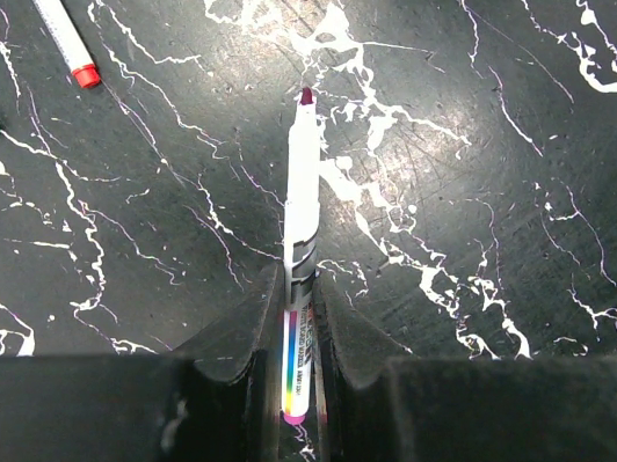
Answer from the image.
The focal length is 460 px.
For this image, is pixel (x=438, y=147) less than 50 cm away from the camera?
yes
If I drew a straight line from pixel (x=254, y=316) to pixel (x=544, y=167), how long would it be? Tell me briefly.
19.5 cm
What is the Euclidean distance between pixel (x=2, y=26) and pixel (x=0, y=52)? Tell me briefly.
Around 1.2 cm, point to point.
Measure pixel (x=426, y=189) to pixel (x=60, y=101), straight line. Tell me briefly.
My estimate is 18.2 cm.
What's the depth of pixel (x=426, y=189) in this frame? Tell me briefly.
The camera is 23.2 cm from pixel (x=426, y=189).
